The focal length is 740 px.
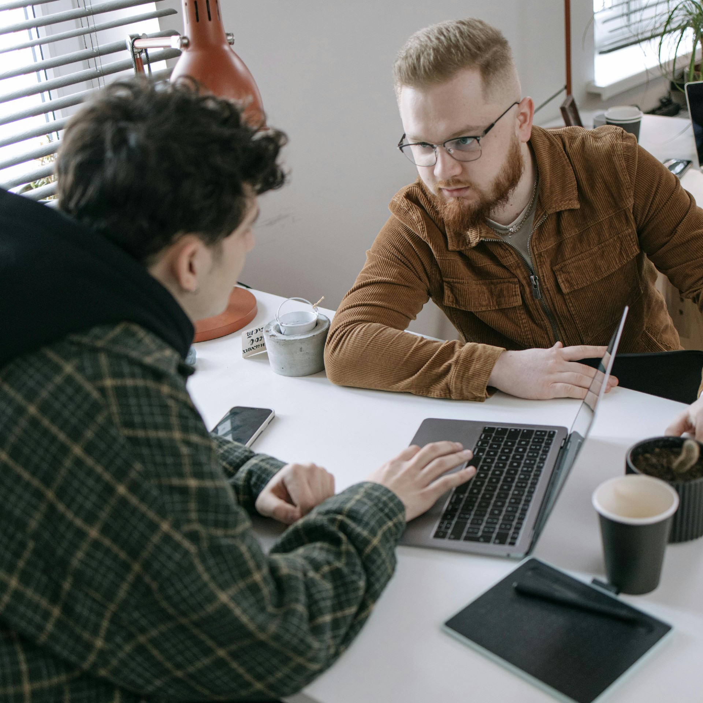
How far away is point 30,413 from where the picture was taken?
0.63 metres

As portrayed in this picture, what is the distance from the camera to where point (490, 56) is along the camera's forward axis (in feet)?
4.40

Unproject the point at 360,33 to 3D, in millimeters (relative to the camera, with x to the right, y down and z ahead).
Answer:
(24, -899, 2088)

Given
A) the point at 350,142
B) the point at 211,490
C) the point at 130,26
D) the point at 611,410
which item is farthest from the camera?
the point at 350,142

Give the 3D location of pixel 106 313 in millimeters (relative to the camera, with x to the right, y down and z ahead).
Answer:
(-221, -34, 664)

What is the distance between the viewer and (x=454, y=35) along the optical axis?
1340 mm

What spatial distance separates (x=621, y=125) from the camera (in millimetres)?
2154

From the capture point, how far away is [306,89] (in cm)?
202

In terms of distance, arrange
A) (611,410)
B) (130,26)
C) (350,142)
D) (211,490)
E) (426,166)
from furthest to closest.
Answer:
1. (350,142)
2. (130,26)
3. (426,166)
4. (611,410)
5. (211,490)

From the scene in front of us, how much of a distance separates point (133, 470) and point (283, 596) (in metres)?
0.21

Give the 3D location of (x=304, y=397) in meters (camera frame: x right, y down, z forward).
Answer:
(-0.08, 0.08, 1.30)

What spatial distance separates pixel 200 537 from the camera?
2.14 feet

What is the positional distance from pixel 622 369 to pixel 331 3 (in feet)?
4.26

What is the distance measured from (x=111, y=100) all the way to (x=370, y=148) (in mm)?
1570

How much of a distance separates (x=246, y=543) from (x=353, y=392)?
0.61m

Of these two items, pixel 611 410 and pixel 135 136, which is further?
pixel 611 410

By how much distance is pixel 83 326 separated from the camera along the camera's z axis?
0.65m

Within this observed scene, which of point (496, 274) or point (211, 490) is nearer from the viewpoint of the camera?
point (211, 490)

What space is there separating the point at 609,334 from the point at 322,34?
114 cm

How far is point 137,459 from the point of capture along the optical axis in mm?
636

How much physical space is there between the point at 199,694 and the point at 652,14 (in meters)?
3.33

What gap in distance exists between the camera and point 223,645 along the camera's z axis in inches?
26.5

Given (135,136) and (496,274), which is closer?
(135,136)
